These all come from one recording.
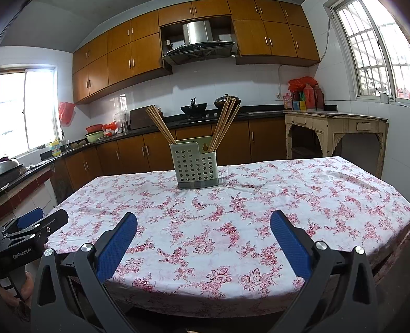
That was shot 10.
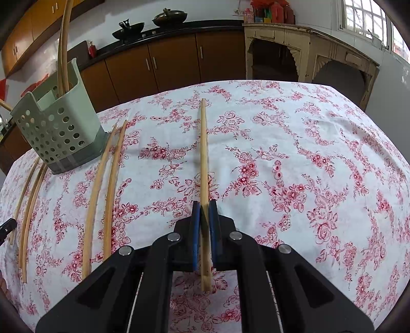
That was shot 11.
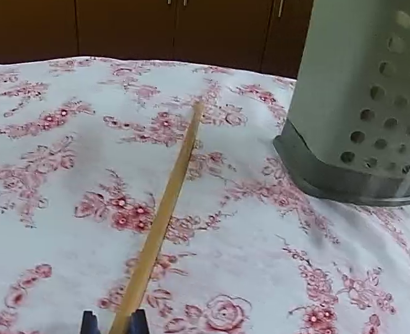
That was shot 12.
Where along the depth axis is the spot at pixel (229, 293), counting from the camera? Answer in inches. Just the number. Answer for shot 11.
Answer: 3.3
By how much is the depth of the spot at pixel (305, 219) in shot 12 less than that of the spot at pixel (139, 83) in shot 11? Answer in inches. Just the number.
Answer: 37.0
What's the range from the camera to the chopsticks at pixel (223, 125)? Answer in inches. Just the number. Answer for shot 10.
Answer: 16.4
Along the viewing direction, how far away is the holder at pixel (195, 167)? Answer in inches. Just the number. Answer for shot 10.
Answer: 18.3
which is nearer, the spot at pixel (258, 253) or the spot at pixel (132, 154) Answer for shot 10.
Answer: spot at pixel (258, 253)
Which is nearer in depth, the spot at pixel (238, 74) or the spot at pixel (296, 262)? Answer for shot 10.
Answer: spot at pixel (296, 262)
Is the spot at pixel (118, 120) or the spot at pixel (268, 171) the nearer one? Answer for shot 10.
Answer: spot at pixel (268, 171)
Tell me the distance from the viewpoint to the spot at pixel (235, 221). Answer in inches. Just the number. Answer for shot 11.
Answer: 4.7
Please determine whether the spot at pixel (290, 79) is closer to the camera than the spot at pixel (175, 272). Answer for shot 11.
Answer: No
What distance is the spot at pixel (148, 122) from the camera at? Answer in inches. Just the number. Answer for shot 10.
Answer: 82.8
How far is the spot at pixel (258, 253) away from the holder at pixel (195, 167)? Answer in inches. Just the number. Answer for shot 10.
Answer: 11.8
